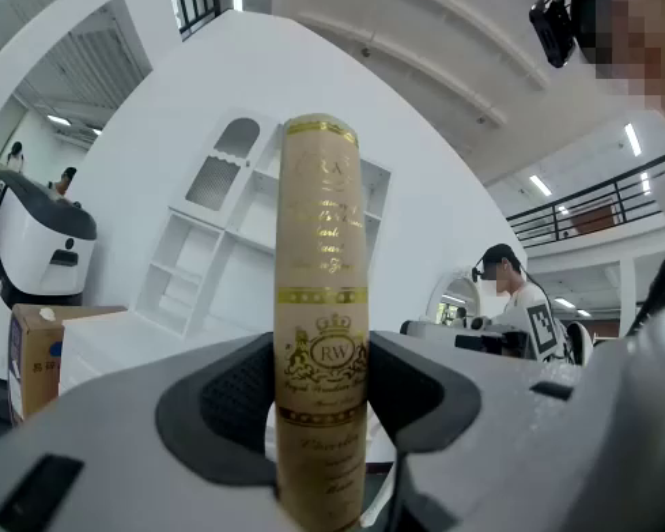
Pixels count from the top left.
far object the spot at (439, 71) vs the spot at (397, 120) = The spot at (439, 71).
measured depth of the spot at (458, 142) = 3.96 m.
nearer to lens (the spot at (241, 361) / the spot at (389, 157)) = The spot at (241, 361).
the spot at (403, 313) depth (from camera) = 1.29 m.
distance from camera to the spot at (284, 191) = 0.11 m.
